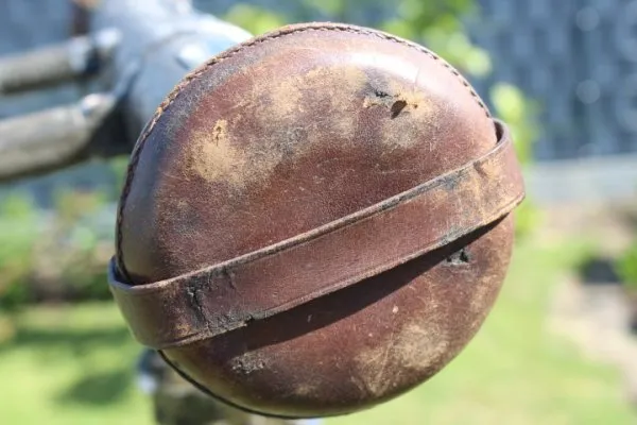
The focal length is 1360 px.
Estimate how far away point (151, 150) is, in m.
0.391
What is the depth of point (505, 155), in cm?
41.1
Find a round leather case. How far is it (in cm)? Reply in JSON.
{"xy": [314, 221], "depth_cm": 39.2}
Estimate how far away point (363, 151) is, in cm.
39.1
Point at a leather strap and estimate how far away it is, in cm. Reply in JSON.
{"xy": [323, 256], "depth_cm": 38.7}
